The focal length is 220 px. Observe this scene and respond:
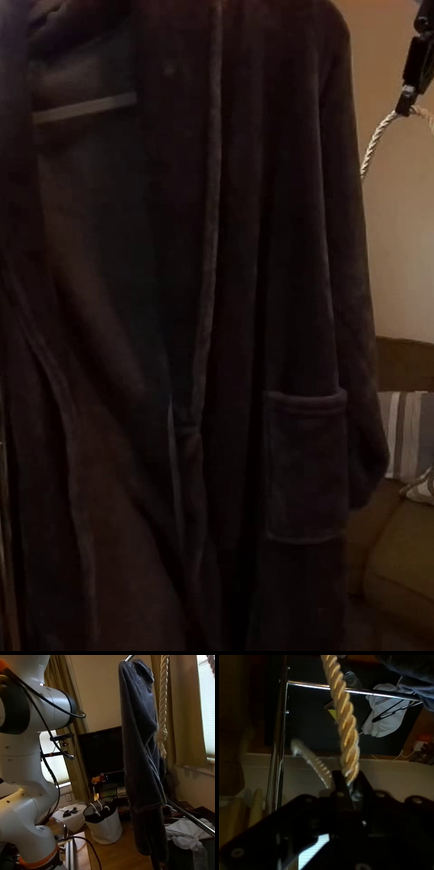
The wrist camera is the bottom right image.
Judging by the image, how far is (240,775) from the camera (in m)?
1.210

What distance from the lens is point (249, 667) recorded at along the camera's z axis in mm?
1191

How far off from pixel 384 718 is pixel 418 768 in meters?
1.082

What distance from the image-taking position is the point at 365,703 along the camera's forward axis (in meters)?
1.280

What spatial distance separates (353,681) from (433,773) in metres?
1.479

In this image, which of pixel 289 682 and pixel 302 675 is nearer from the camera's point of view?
pixel 289 682

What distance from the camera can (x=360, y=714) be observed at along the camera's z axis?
52.06 inches

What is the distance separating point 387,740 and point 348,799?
1398 millimetres

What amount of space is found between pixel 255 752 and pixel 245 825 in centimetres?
80.1

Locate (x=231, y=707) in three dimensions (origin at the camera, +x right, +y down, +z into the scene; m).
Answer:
(-0.506, -0.294, 1.131)

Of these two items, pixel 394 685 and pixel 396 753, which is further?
pixel 396 753

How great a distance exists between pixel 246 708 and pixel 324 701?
470 millimetres

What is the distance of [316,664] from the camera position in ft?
3.613

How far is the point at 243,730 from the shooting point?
128.6 centimetres

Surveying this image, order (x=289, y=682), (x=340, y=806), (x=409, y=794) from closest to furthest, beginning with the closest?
(x=340, y=806) → (x=289, y=682) → (x=409, y=794)

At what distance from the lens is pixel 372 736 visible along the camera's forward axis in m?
1.414

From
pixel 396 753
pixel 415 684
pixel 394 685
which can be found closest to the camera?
pixel 415 684

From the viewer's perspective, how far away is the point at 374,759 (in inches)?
84.68

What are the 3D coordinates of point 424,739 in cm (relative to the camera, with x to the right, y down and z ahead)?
(89.0, -20.9, 209.8)

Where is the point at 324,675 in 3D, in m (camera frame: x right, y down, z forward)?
(-0.010, -0.450, 1.142)

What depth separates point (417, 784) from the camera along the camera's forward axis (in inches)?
78.54

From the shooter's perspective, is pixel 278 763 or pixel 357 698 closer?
pixel 278 763

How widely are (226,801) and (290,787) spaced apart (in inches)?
21.66
